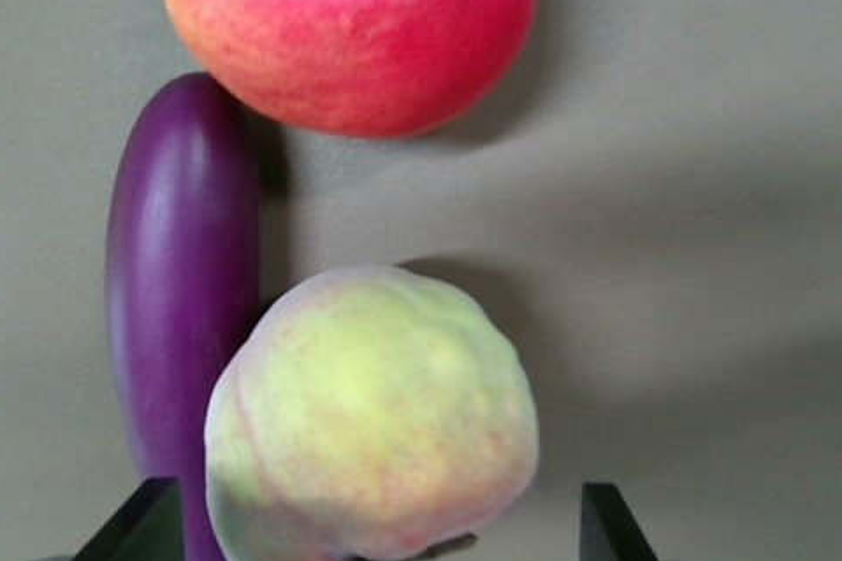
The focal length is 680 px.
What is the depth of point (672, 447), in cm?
19.2
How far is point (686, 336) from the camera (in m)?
0.18
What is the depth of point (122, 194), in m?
0.17
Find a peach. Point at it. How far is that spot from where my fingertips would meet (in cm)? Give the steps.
Where the fingertips would meet: pixel (386, 498), depth ~ 16.4 cm
Peach: pixel (370, 428), depth ~ 13.1 cm
Forward = object depth - fingertip depth = 13.1 - 16.4 = -3.3 cm
Right of the fingertips ~ -0.1 cm
Down from the fingertips ~ -2.6 cm
Straight-line distance = sqrt(forward**2 + right**2 + down**2) = sqrt((-3.3)**2 + (-0.1)**2 + (-2.6)**2) = 4.2 cm
